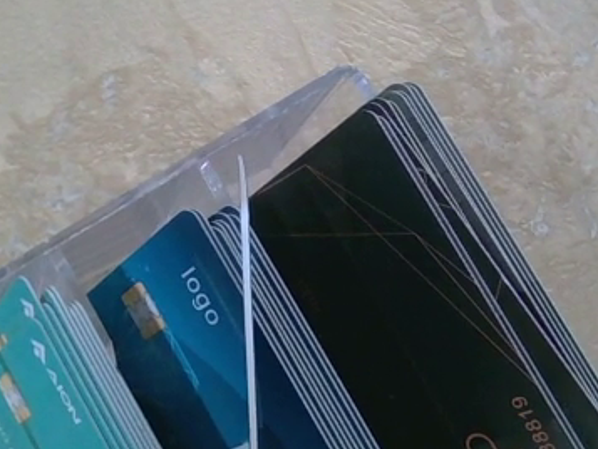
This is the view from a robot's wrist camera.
Relative to the camera, the surface at [362, 34] sits at a depth of twenty centimetres.
Relative to the camera, the surface at [471, 108] sits at a depth of twenty centimetres.
Of the pair the surface at [436, 163] and the surface at [332, 103], the one farther out is the surface at [332, 103].
Between the surface at [513, 170] and the surface at [324, 302], the one more in the foreground is the surface at [324, 302].
Seen from the camera, the surface at [143, 287] lies at a depth of twelve centimetres.
The surface at [324, 302] and the surface at [436, 163] sit about three centimetres from each other.
